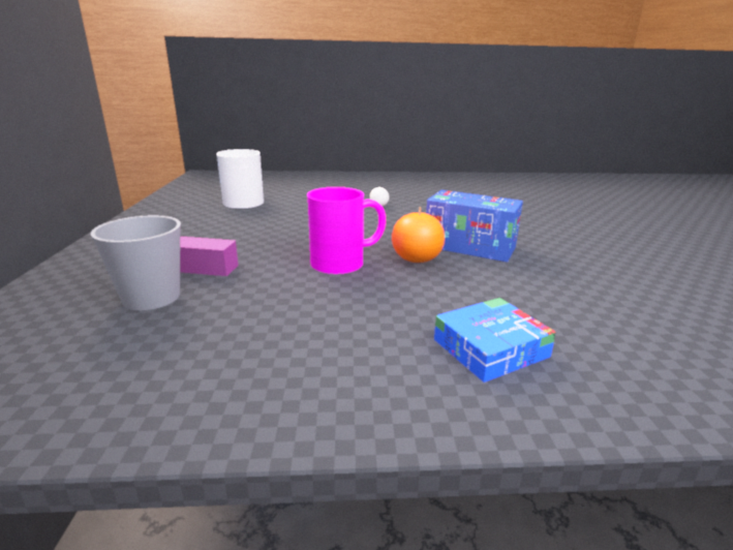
Input: What's the range from the camera to the mug at (339, 228)?
Output: It's roughly 555 millimetres from the lens.
Input: How far off is the spot at pixel (120, 220) from whoever took this picture?
Output: About 504 millimetres.
Input: Looking at this photo, what's the depth of the spot at pixel (420, 235)?
Output: The depth is 575 millimetres.
Input: Find the depth of the block at (208, 255).
Output: About 563 millimetres.
